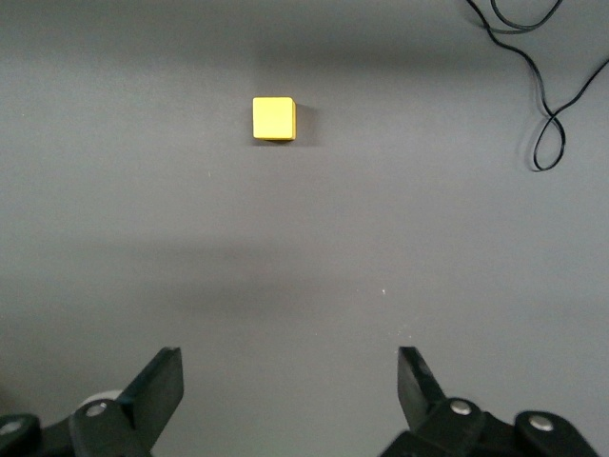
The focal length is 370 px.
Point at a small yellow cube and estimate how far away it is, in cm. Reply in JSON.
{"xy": [273, 111], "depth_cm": 46.3}
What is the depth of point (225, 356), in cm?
59.4
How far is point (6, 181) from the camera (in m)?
0.558
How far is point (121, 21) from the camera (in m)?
0.502
